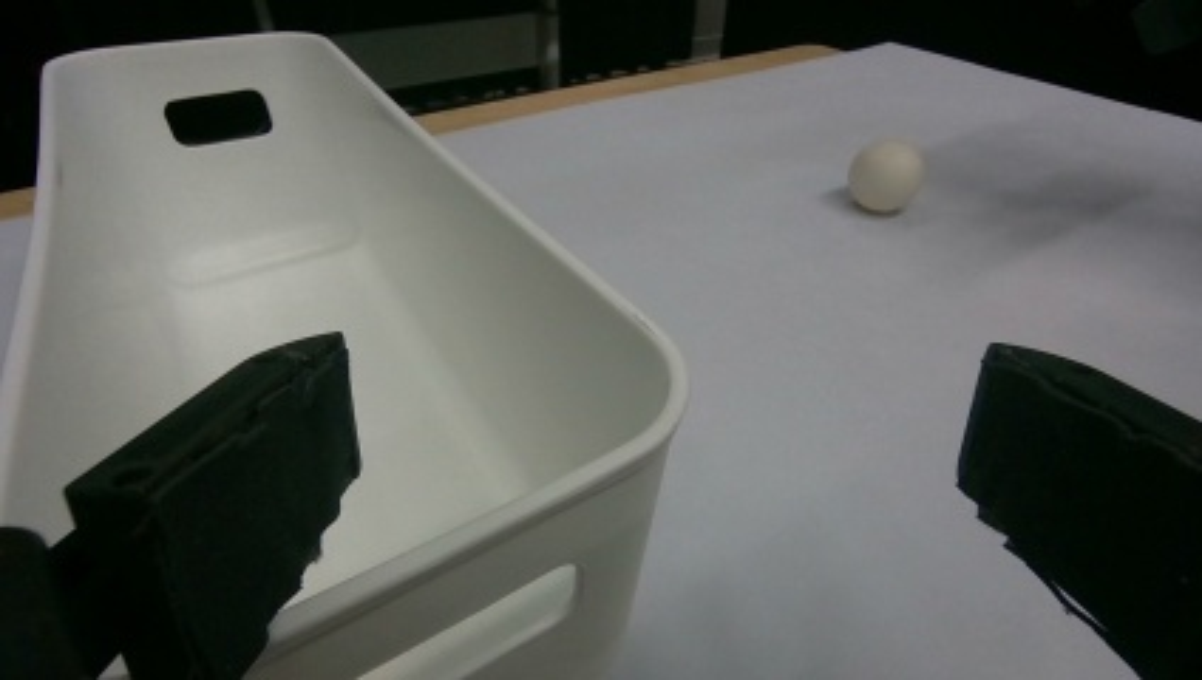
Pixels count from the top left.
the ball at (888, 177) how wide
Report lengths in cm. 3.8 centimetres
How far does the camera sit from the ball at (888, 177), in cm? 33.6 centimetres
